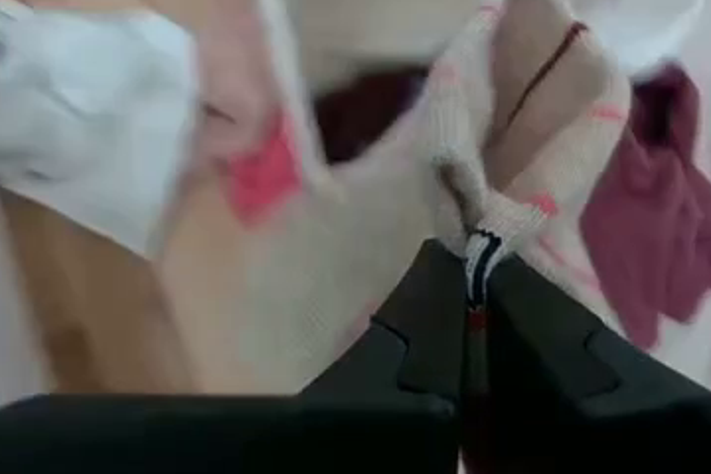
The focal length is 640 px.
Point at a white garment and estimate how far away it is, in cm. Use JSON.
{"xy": [78, 91], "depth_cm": 35.7}
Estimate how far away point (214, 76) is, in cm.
39.3
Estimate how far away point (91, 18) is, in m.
0.37
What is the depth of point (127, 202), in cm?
35.8
